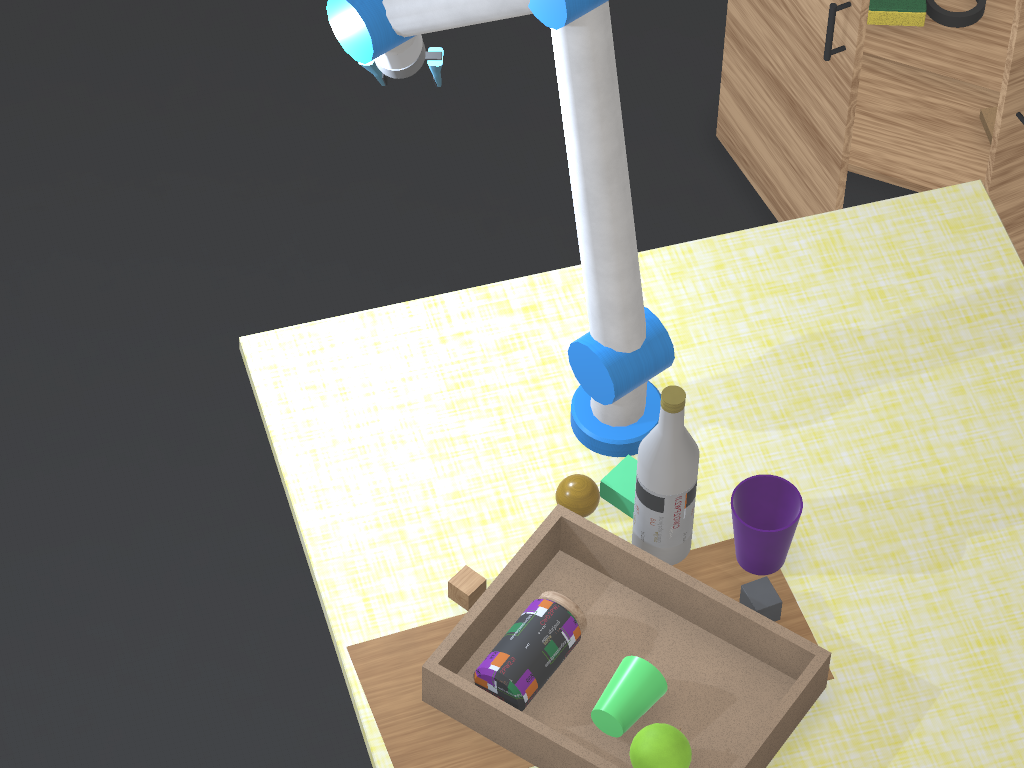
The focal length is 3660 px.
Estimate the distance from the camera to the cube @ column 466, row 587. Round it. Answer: 458 cm
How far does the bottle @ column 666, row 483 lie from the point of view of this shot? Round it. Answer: 451 cm
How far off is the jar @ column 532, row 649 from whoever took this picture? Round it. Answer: 447 cm
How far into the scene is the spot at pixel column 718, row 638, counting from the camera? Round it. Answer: 457 cm
